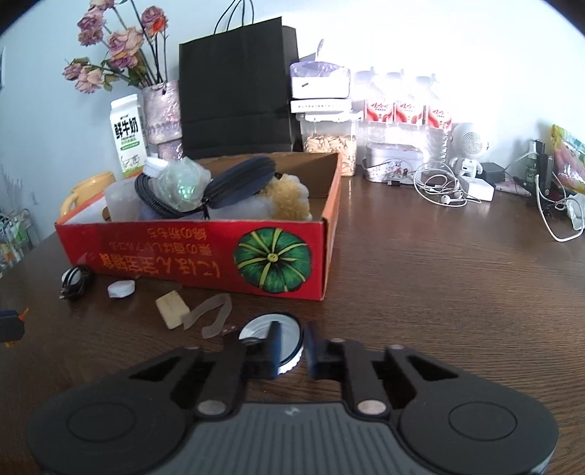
> Could you estimate how far the surface at column 171, row 385 is from the camera (centimetres)?
The distance between the lens and the surface at column 171, row 385 is 6 cm.
> How distant is the surface at column 314, row 132 from the surface at column 311, row 184 (centimetres)?
The Euclidean distance from the surface at column 311, row 184 to the surface at column 314, row 132 measures 15 cm.
> Camera distance of the surface at column 278, row 113 (centimetres)?
Looking through the camera, the surface at column 278, row 113 is about 46 cm away.
> Find which of the surface at column 314, row 132 and the surface at column 315, row 371 lies farther from the camera.
Between the surface at column 314, row 132 and the surface at column 315, row 371, the more distant from the lens is the surface at column 314, row 132.
> What's nearer the camera in this picture, the surface at column 495, row 182 or the surface at column 129, row 282?
Looking at the surface at column 495, row 182 and the surface at column 129, row 282, what sits nearer the lens is the surface at column 129, row 282.
> what is distance between the surface at column 495, row 182 and the surface at column 171, row 385
I need it in centimetres.
The distance from the surface at column 495, row 182 to the surface at column 171, row 385 is 65 cm.
